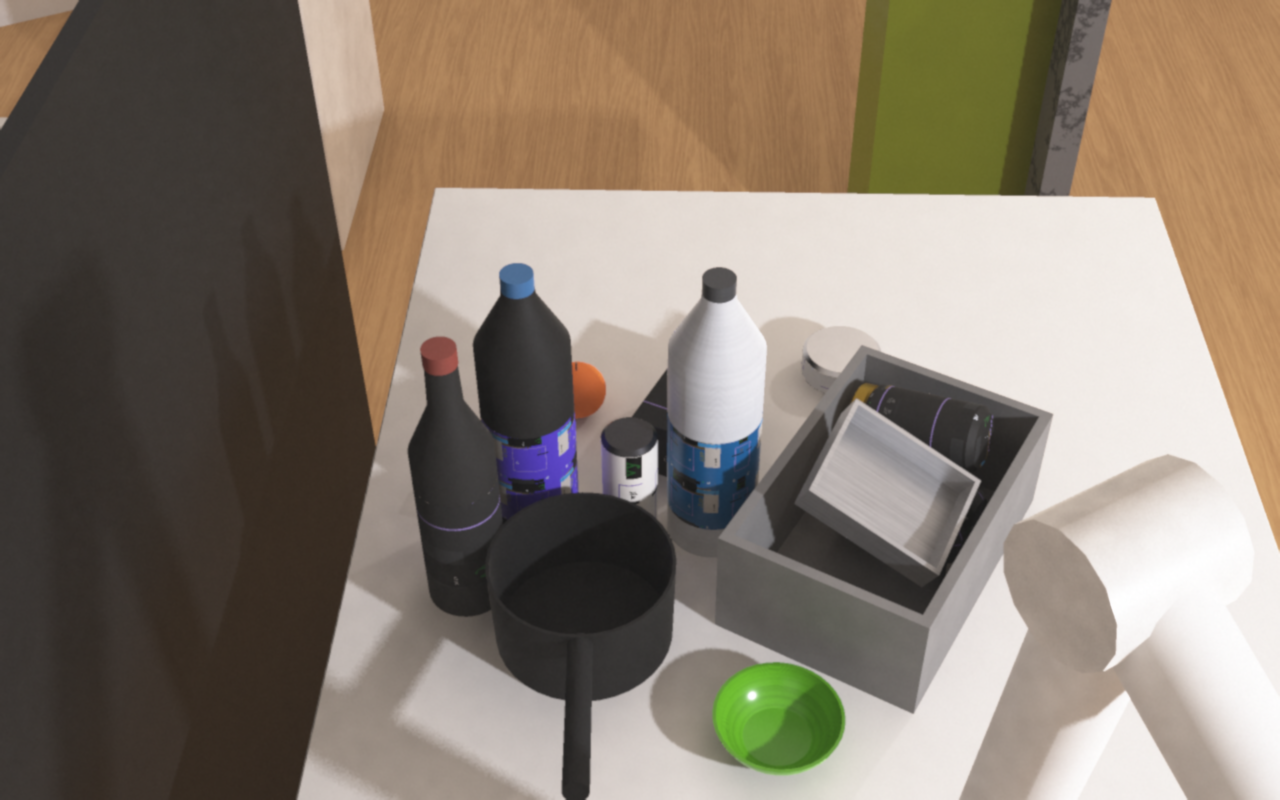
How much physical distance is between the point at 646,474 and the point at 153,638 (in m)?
0.462

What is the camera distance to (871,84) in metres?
2.671

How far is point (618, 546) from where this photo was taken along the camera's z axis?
1480 mm

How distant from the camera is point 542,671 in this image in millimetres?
1369

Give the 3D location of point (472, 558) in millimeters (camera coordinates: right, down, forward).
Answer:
(-151, 143, 1408)

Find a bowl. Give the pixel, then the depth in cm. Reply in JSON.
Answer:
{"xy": [778, 718], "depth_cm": 136.9}

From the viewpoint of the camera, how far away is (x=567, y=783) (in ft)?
3.881

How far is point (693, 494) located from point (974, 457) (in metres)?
0.265

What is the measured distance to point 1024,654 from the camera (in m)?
0.772

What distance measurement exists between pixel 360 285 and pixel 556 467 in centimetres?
155.7

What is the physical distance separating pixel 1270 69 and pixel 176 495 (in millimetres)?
2850

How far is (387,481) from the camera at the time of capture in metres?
1.591

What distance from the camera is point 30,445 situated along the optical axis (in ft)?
3.598

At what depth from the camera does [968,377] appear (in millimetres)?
1699

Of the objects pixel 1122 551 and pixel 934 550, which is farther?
pixel 934 550

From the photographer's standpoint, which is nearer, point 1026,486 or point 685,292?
point 1026,486

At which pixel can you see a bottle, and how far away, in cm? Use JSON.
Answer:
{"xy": [527, 393], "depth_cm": 137.5}

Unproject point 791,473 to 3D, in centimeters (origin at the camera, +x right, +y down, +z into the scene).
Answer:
(14.2, 6.9, 146.1)

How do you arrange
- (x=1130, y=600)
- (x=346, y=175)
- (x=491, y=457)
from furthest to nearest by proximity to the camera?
(x=346, y=175), (x=491, y=457), (x=1130, y=600)
